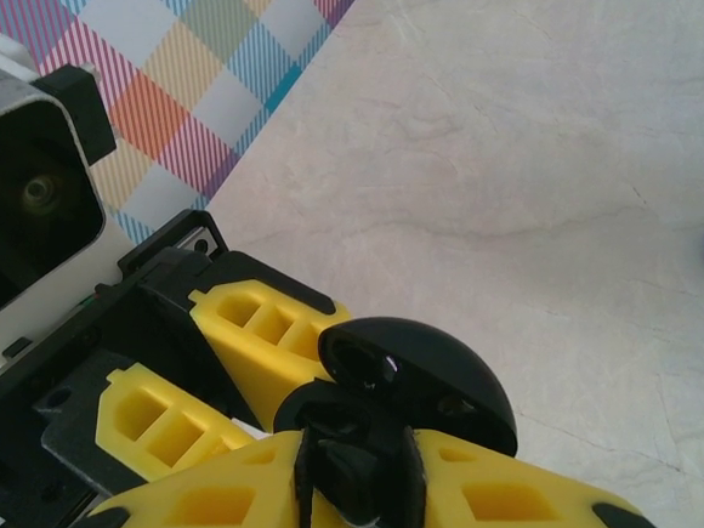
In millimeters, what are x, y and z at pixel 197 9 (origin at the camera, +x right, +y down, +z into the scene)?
(-212, -349, 656)

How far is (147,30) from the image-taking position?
62.6cm

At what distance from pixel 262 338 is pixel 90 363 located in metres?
0.04

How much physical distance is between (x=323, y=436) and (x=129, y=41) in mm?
671

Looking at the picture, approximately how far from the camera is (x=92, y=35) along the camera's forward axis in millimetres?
590

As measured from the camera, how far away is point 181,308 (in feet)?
0.41

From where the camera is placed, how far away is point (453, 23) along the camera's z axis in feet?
1.91

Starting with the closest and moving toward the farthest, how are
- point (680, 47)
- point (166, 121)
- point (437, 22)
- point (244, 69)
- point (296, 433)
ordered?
point (296, 433), point (680, 47), point (437, 22), point (166, 121), point (244, 69)

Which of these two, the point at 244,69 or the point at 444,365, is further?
the point at 244,69

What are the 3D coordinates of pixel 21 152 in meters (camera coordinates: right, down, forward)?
(-0.065, -0.022, 0.094)

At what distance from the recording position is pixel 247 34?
713mm

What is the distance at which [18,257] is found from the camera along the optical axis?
4.08 inches

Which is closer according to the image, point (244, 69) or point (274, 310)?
point (274, 310)

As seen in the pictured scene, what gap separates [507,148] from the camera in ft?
1.50

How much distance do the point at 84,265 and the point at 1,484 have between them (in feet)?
0.20

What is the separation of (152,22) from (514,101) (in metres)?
0.47

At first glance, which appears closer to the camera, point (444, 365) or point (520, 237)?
point (444, 365)

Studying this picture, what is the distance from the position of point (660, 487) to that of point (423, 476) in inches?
11.56

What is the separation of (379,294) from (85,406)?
14.42 inches

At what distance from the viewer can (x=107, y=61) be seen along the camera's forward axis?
1.997 feet

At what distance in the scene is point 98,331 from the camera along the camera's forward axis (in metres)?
0.13

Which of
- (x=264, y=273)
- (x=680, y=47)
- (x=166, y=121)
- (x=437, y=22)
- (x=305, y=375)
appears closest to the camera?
(x=305, y=375)

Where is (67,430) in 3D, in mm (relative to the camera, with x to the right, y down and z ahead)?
(-63, 37, 103)
